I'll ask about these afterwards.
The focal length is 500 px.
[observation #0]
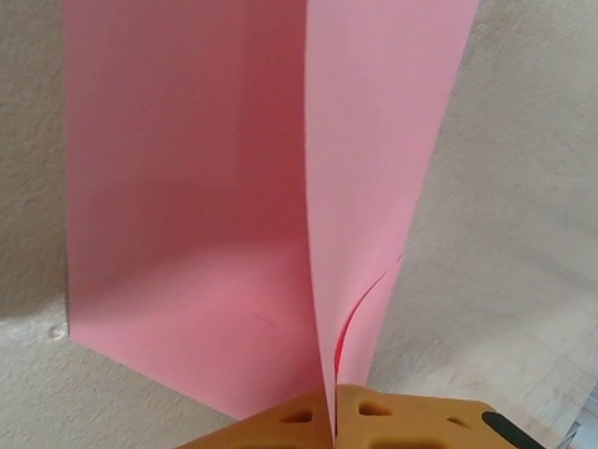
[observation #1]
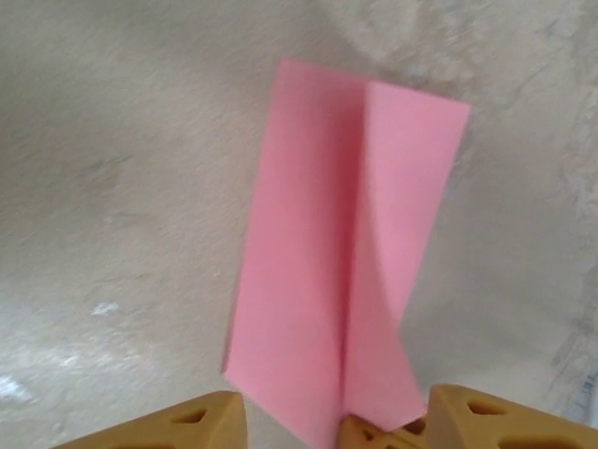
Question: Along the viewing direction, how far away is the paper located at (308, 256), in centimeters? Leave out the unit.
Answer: 17.3

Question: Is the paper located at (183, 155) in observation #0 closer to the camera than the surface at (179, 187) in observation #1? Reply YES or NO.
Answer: YES

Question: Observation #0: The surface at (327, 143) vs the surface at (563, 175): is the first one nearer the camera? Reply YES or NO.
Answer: YES

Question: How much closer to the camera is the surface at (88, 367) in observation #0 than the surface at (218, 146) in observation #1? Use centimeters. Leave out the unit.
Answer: 3.1

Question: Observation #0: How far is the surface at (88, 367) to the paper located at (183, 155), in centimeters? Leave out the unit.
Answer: 4.9

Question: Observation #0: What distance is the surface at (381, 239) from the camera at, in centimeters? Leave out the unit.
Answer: 15.0

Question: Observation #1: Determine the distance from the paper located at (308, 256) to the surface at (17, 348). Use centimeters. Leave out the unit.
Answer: 9.0

